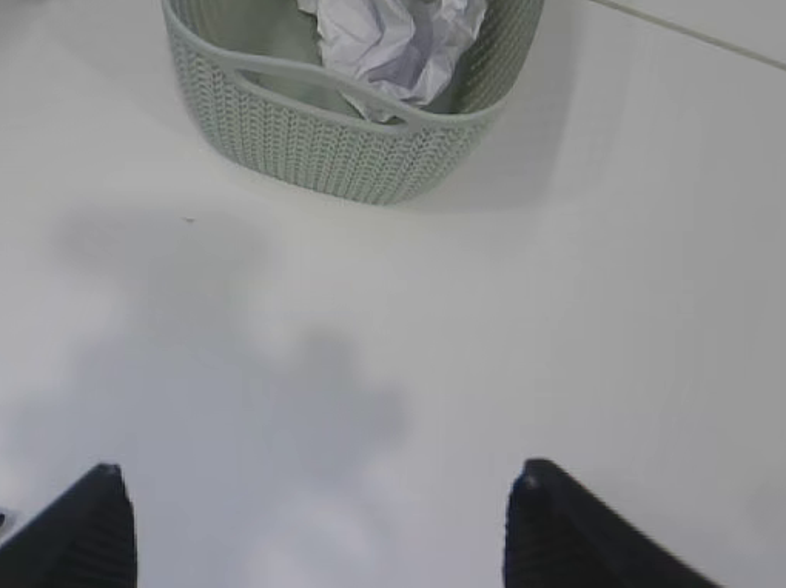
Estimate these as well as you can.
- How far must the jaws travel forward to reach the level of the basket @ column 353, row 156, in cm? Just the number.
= 22.5
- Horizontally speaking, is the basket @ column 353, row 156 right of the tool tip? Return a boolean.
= True
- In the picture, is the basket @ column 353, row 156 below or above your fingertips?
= Above
